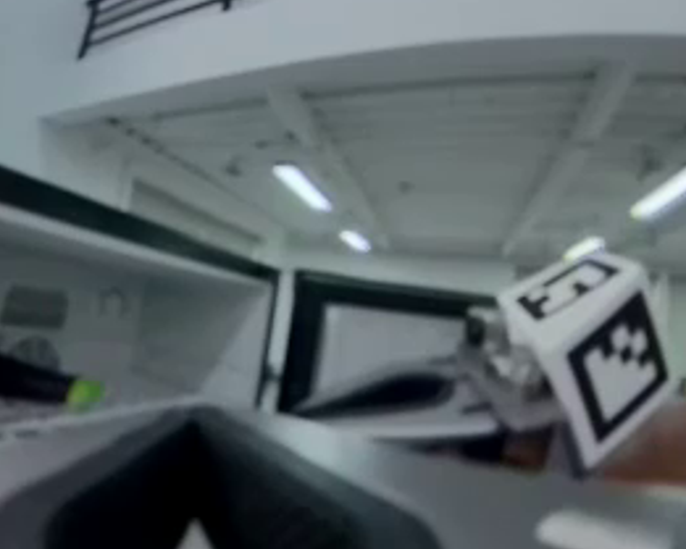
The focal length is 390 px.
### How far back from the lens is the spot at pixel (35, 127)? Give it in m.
It's 2.302 m away.

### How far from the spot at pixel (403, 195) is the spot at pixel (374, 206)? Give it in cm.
Around 46.9 cm, point to point.

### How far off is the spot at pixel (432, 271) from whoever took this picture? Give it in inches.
About 253.4 in from the camera.

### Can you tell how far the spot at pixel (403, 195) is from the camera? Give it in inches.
It's about 175.6 in away.

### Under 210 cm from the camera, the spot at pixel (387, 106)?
no

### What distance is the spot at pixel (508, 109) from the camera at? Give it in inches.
Somewhere near 106.2 in.

